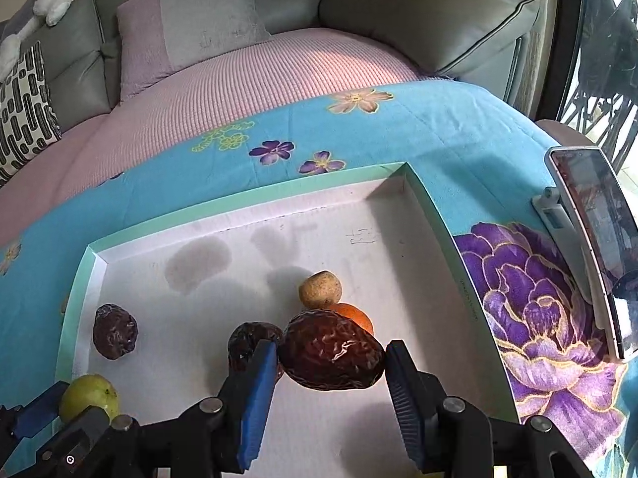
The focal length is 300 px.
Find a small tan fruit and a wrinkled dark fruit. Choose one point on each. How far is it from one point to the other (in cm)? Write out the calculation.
Small tan fruit: pixel (319, 290), depth ≈ 17.4 cm
Wrinkled dark fruit: pixel (325, 350), depth ≈ 10.5 cm
Offset across the image ≈ 1.7 cm
Depth offset = 17.4 - 10.5 = 6.9 cm
Total distance = √(offset across the image² + depth offset²) = √(1.7² + 6.9²) = 7.1 cm
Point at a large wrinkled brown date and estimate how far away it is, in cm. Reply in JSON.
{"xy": [245, 337], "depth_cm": 15.2}
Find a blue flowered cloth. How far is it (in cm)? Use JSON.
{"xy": [477, 154], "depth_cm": 25.3}
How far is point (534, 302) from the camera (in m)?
0.17
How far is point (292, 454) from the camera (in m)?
0.14
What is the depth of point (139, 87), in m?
0.54
